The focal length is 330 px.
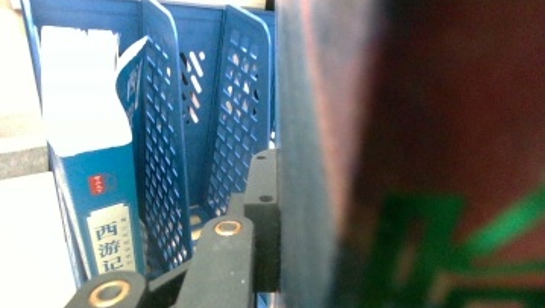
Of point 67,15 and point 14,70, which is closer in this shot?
point 67,15

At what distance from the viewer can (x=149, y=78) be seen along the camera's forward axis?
0.303 metres

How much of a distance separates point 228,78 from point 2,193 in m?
0.326

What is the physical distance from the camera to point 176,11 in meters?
0.307

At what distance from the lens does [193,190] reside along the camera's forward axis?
17.61 inches

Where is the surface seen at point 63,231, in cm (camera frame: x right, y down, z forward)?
(-24.7, 9.1, 38.7)

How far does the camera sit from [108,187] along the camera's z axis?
6.13 inches

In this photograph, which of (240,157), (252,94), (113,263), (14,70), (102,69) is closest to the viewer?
(113,263)

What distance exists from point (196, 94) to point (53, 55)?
168mm

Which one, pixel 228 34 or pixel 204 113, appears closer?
pixel 228 34

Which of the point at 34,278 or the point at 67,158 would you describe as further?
the point at 34,278

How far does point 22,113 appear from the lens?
1427mm

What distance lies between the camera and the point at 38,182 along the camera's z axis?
43.9 centimetres

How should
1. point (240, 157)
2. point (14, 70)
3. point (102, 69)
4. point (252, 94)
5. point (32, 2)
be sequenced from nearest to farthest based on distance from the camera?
point (102, 69)
point (32, 2)
point (252, 94)
point (240, 157)
point (14, 70)

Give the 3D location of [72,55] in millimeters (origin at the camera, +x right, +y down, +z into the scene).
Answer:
(-131, -64, 215)

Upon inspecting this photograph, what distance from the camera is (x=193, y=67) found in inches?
13.73

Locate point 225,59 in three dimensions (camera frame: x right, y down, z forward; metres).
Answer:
(-0.050, -0.099, 0.348)

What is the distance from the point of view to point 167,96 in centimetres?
26.7

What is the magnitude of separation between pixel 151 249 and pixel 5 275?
138 millimetres

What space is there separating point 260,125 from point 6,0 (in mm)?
1384

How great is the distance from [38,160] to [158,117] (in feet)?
4.814

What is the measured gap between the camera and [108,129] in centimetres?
15.2

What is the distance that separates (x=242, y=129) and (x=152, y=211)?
0.459 feet
